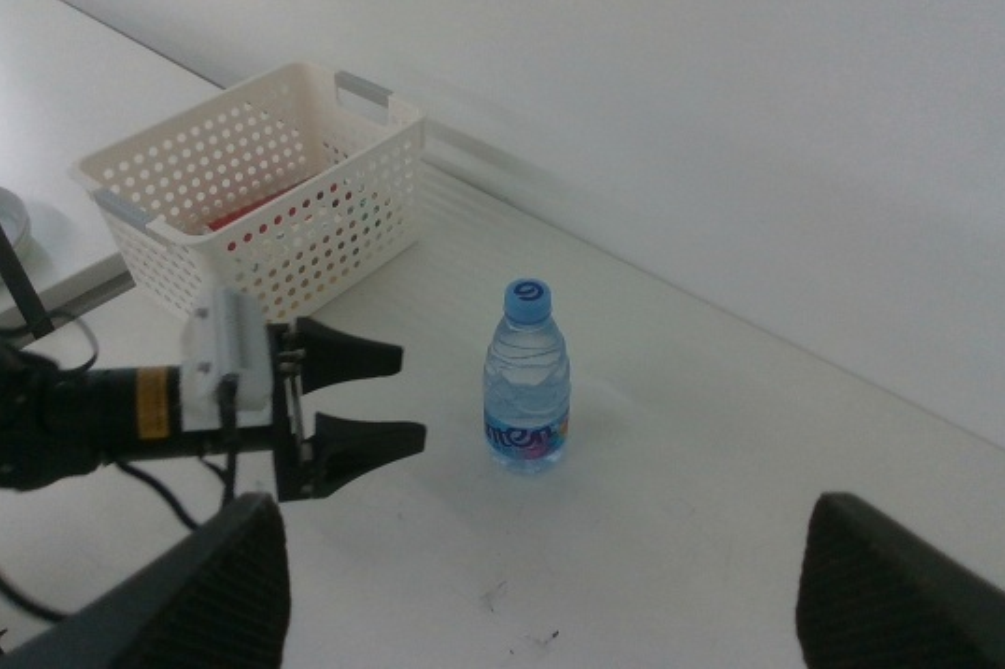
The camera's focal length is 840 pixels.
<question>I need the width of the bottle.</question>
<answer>2.3 inches.</answer>
